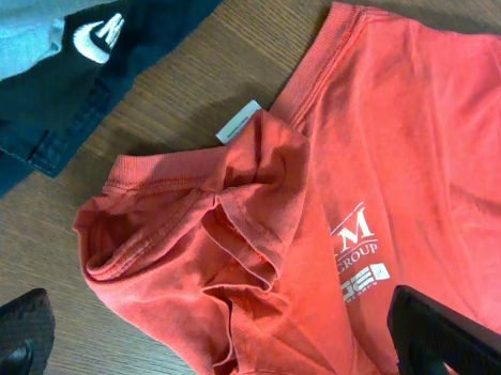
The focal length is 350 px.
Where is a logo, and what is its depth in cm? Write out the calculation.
Position in the image: (88, 48)
Opposite edges: (82, 26), (116, 41)
Apparent size = √((116 - 82)² + (41 - 26)²) = 37 px
Physical size ≈ 1.5 cm
Distance = focal length · physical size / apparent size = 350 · 1.5 / 37 = 14.2 cm
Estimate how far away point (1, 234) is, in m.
0.188
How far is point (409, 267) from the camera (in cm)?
27.7
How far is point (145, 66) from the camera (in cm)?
17.5
